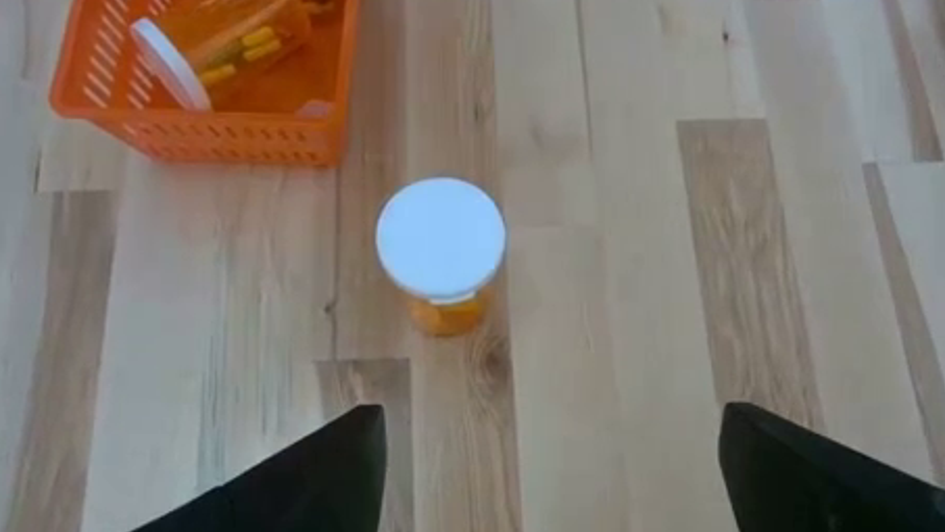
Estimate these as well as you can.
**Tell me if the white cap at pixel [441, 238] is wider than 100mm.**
no

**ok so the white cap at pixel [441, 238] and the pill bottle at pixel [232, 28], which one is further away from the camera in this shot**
the pill bottle

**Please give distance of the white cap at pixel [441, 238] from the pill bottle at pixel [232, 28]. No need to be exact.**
166mm

